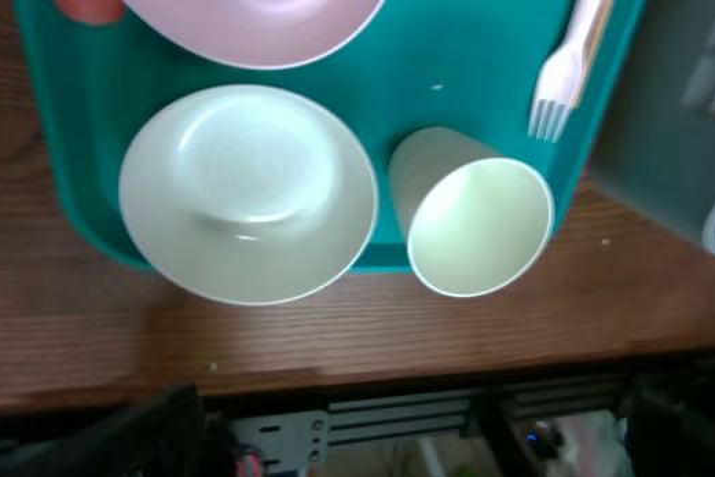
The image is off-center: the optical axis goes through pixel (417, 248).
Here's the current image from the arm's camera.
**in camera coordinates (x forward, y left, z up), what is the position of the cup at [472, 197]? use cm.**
(27.9, -3.5, 3.2)

